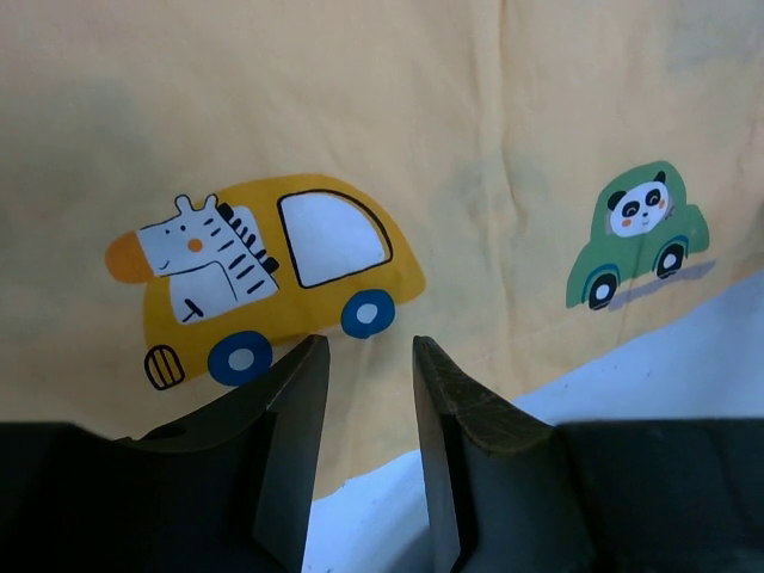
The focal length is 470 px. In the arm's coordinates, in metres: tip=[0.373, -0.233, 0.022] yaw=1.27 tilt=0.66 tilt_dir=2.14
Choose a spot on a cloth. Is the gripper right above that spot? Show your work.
Cloth: at (481, 143)
Spot straight below the gripper: (358, 335)
Error right in the picture ~ 0.043 m
Error up in the picture ~ 0.058 m
Picture right, in the arm's axes = (cos(yaw), sin(yaw)) = (cos(1.27), sin(1.27)) = (0.296, 0.955)
Picture up, in the arm's axes = (-sin(yaw), cos(yaw)) = (-0.955, 0.296)
Move = error right * picture right + error up * picture up = 0.043 * (0.296, 0.955) + 0.058 * (-0.955, 0.296) = (-0.043, 0.058) m
New position = tip + move = (0.373, -0.233) + (-0.043, 0.058) = (0.330, -0.175) m
Length of the move = sqrt((-0.043)**2 + 0.058**2) = 0.072 m
Lined up (within 0.02 m)? 0.072 >= 0.02, so no
